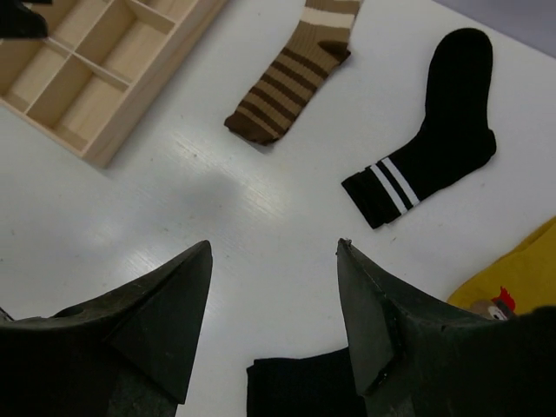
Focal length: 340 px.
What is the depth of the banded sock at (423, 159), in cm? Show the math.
Actual size ~ 27.4 cm
Edges: (376, 228), (493, 60)
Size in the image = sqrt((493 - 376)**2 + (228 - 60)**2) = 205 px
Distance = focal length * actual size / size in the image = 340 * 27.4 / 205 = 45.4 cm
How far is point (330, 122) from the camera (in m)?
0.463
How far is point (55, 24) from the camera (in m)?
0.533
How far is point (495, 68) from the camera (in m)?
0.454
